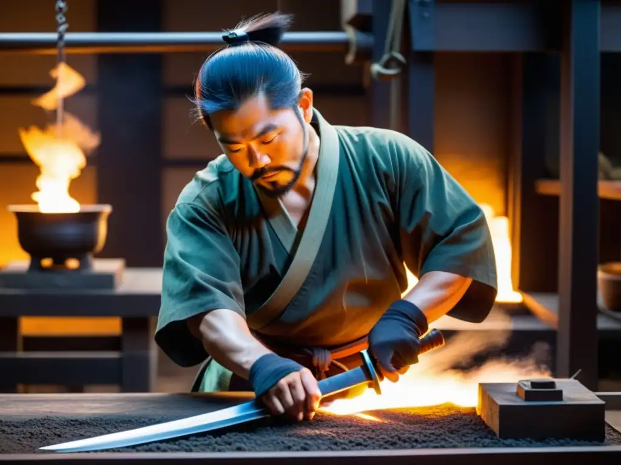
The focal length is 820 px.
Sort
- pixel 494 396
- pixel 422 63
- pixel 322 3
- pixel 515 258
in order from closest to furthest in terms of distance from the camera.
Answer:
pixel 494 396 → pixel 422 63 → pixel 515 258 → pixel 322 3

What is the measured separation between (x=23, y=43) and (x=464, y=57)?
260cm

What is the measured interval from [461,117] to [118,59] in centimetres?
266

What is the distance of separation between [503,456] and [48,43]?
331 cm

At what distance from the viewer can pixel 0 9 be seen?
6.01 meters

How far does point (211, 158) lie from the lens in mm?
6164

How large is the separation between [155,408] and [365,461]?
0.70 meters

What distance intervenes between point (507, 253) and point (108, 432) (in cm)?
346

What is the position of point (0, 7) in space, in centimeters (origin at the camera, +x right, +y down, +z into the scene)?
(-228, -166, 602)

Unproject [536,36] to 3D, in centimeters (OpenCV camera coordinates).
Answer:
(108, -94, 390)

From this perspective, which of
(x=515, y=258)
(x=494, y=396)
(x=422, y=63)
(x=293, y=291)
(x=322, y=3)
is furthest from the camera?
(x=322, y=3)

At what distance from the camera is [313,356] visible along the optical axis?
101 inches

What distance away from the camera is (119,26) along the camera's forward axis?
19.7 ft

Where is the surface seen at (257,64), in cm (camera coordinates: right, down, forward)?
(-14, -45, 219)

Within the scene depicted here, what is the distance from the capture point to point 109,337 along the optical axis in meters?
5.48

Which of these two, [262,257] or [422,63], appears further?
[422,63]

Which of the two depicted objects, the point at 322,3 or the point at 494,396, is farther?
the point at 322,3

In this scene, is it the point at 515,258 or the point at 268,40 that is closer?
the point at 268,40

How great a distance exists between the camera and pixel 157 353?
6500mm

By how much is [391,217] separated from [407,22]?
1734 millimetres

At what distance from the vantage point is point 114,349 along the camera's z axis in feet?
18.0

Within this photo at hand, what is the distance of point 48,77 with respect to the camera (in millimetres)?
6133

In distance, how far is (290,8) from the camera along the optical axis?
19.8 ft
